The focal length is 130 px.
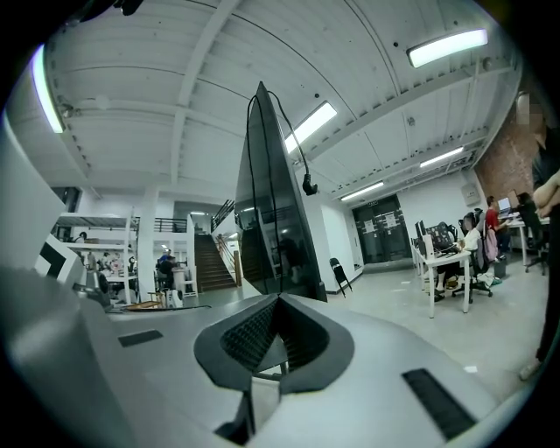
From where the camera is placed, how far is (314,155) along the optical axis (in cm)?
207.0

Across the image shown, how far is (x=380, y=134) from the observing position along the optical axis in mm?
1706

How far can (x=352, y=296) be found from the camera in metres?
2.65

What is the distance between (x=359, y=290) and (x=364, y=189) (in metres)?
2.56

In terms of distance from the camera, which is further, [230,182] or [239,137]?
[230,182]

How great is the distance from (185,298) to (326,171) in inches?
184.67

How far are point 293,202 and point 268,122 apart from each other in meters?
0.23

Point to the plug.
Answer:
(309, 185)

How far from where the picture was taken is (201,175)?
2327 millimetres

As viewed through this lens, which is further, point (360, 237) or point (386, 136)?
point (360, 237)

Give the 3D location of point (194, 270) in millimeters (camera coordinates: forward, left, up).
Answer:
(3409, 2533, -1220)

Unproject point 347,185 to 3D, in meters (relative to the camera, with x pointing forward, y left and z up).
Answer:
(3.540, -1.972, 1.305)

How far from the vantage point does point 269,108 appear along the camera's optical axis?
26.3 centimetres

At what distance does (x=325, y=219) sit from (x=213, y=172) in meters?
2.89

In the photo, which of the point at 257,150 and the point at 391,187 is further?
the point at 391,187

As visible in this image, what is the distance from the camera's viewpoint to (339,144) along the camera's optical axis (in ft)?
5.82

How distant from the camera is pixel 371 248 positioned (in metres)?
4.60

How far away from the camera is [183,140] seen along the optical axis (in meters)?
1.45
